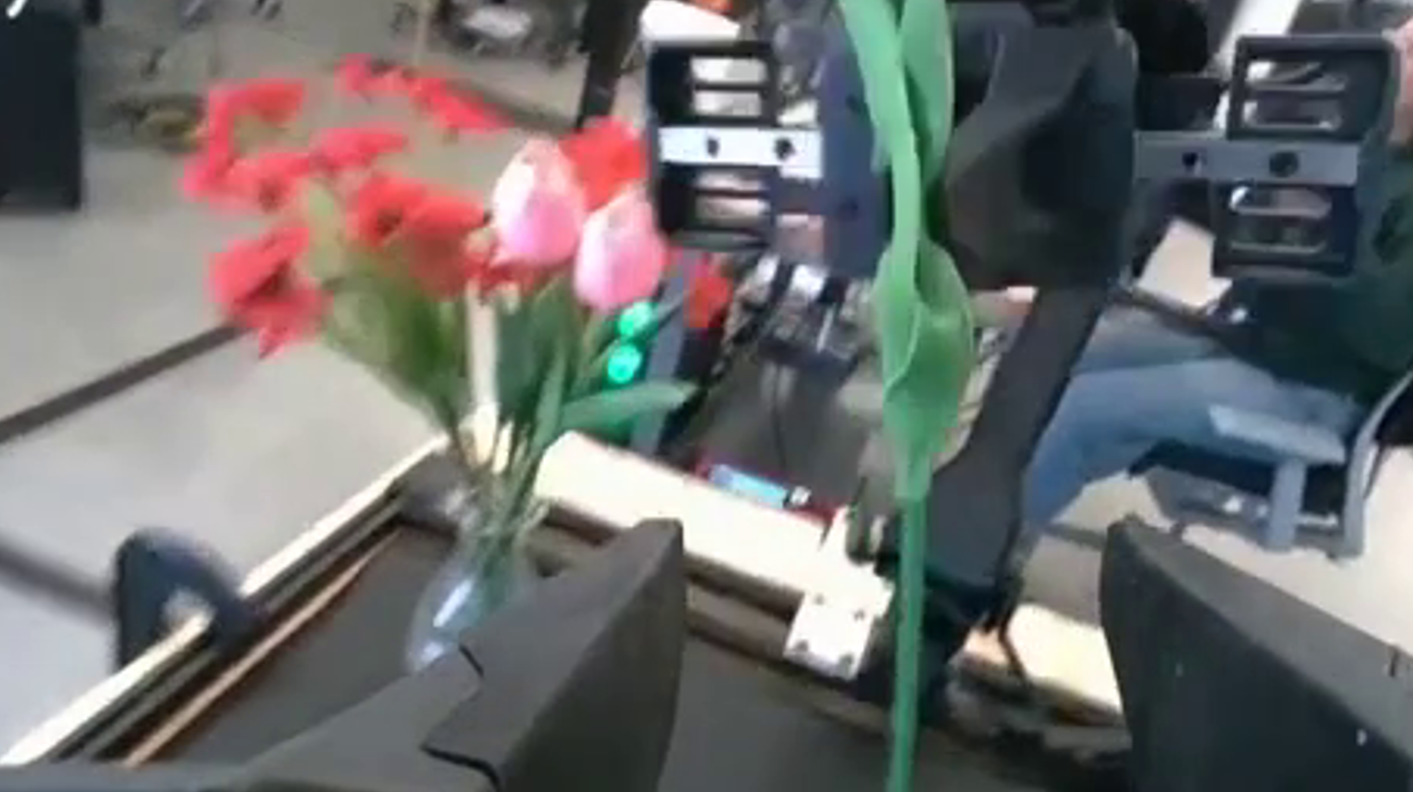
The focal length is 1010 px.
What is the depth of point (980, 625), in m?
0.610
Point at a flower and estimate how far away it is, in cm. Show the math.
Position in the image: (625, 254)
Opposite edges: (598, 213), (633, 300)
Size in pixels = √((633 - 598)² + (300 - 213)²) = 94 px
Real size ≈ 3.6 cm
Distance = focal length × real size / size in pixels = 1010 × 3.6 / 94 = 38.7 cm
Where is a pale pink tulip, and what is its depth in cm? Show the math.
Position in the image: (534, 198)
Opposite edges: (538, 141), (538, 266)
Size in pixels = 266 - 141 = 125 px
Real size ≈ 4.8 cm
Distance = focal length × real size / size in pixels = 1010 × 4.8 / 125 = 38.8 cm
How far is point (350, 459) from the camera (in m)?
2.200
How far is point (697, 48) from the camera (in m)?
0.263
